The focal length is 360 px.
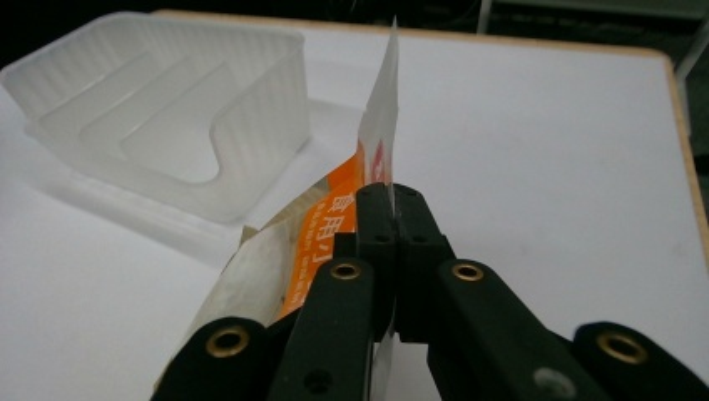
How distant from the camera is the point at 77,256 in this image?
277mm

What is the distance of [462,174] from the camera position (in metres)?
0.293

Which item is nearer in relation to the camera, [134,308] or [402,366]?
[402,366]

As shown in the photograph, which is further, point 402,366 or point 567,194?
point 567,194

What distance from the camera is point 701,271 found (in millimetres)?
222

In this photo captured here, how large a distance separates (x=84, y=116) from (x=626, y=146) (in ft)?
1.611

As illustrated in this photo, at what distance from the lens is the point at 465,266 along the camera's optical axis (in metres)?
0.074

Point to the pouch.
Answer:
(368,167)

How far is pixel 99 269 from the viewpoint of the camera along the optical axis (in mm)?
266

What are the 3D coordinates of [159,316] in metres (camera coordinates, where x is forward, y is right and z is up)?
(0.237, -0.127, -0.077)

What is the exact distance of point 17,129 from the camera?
0.406 m

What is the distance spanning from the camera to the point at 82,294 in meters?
0.253

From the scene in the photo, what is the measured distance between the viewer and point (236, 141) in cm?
24.0

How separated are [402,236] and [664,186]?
283 mm

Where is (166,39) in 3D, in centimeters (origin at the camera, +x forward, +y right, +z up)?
(35.1, -18.2, 15.7)

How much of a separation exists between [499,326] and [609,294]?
211 mm

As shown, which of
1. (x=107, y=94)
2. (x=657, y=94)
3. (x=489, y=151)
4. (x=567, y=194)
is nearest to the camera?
(x=567, y=194)

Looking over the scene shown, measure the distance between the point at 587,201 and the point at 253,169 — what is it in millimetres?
247
